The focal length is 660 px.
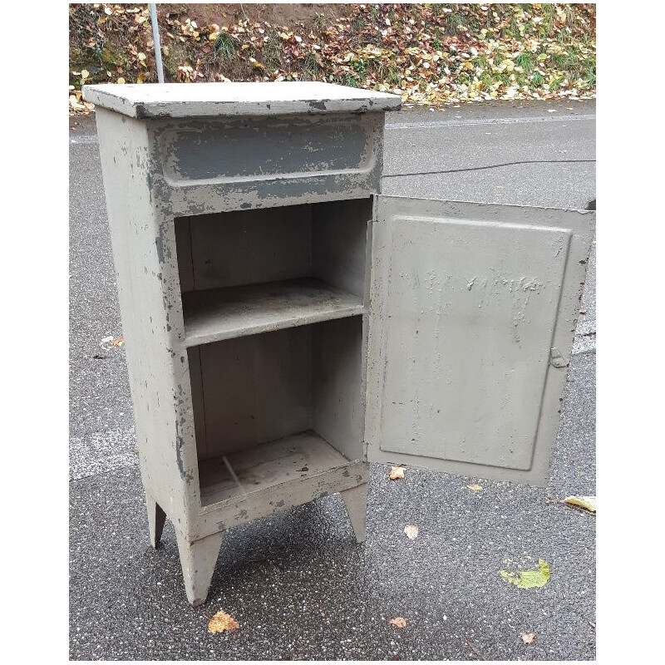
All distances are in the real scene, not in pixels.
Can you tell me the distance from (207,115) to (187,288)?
82 cm

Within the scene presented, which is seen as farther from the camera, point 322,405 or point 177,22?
point 177,22

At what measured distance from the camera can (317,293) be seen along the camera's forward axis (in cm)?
225

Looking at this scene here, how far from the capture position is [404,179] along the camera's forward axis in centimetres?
598

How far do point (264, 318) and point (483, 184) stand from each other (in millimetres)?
4491

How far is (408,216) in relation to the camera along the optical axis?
6.13ft

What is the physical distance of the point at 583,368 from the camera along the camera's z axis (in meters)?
3.55

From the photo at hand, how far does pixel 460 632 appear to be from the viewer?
2.06 m

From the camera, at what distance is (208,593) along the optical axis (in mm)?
2180

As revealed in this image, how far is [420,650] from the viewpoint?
2.00m

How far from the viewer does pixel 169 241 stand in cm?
172

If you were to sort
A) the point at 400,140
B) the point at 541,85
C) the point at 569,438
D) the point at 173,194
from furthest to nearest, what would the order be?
the point at 541,85 → the point at 400,140 → the point at 569,438 → the point at 173,194

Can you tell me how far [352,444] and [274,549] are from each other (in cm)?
48

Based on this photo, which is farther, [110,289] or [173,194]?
[110,289]

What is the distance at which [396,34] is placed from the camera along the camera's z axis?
28.5ft

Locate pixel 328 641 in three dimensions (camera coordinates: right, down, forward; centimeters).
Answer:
(-1, 94, 202)

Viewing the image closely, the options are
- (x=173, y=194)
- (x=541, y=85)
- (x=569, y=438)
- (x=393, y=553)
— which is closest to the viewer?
(x=173, y=194)

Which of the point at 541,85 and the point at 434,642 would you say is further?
the point at 541,85

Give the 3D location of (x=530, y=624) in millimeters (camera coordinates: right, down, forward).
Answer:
(624, 919, 2076)

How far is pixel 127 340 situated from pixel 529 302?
4.16ft

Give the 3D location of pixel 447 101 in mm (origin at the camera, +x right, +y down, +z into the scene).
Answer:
(1499, -3004, 8594)

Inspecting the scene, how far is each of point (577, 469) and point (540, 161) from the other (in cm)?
467

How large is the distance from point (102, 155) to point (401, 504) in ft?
5.51
